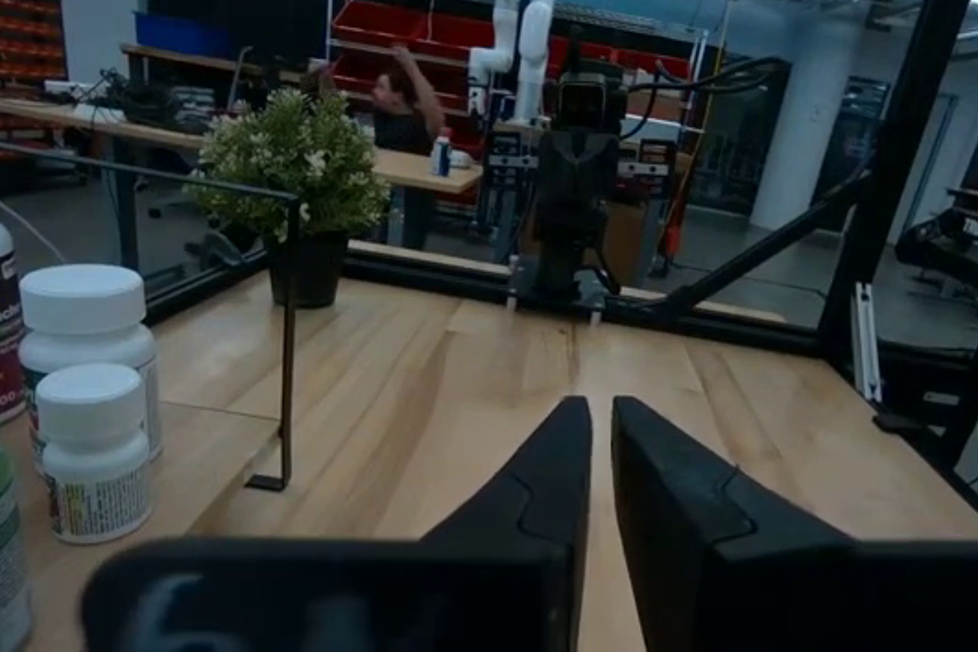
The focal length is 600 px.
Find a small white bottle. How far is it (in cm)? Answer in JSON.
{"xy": [91, 396], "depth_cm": 22.8}
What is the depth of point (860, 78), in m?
5.11
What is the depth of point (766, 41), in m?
5.11
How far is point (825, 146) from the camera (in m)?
5.19
